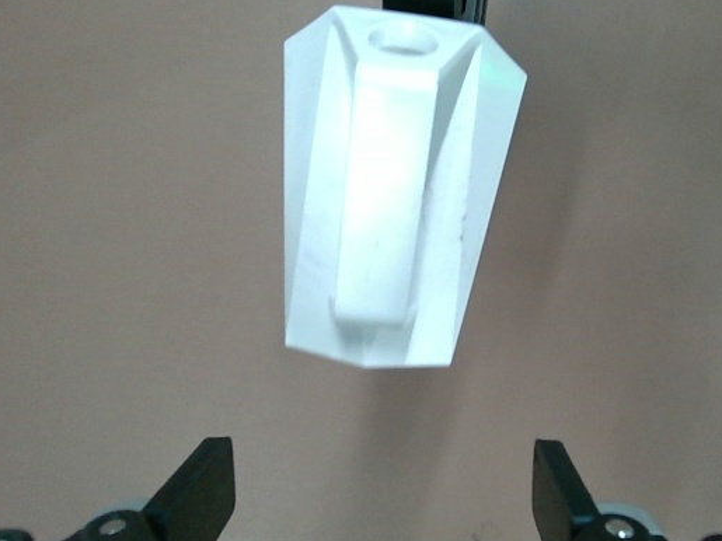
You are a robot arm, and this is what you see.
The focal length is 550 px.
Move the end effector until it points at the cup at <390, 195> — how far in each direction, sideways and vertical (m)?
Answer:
Right: 0.003 m and up: 0.084 m.
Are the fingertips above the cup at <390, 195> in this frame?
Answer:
No.
